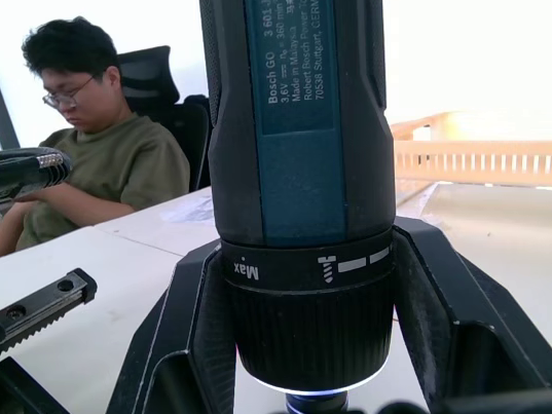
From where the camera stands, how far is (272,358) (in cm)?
8.0

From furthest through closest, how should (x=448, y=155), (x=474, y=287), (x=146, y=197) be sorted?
(x=146, y=197)
(x=448, y=155)
(x=474, y=287)

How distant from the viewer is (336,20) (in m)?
0.066

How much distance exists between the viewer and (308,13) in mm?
66

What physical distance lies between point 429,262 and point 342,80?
0.034m

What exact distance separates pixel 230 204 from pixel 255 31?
0.030m

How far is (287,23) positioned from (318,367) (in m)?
0.064

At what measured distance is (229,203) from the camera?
75 millimetres

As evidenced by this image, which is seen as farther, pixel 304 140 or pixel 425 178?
pixel 425 178

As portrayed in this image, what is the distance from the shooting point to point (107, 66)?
38.86 inches

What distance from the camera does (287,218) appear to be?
0.071 metres

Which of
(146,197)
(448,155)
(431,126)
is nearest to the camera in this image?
(448,155)

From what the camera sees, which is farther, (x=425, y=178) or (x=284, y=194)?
(x=425, y=178)

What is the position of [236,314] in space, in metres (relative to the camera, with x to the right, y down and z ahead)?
(-0.008, 0.022, 0.082)

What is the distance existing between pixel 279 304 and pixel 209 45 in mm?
49

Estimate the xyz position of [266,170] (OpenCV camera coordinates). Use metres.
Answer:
(-0.002, -0.006, 0.071)

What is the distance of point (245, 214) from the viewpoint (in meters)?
0.074

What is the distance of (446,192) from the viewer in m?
0.485

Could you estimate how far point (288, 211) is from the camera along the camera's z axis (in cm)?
7.1

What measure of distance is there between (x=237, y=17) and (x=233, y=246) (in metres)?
0.040

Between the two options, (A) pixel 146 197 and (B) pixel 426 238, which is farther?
(A) pixel 146 197

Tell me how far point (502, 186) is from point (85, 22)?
0.971m

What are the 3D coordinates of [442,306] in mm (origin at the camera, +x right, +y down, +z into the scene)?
(25, 15, 61)
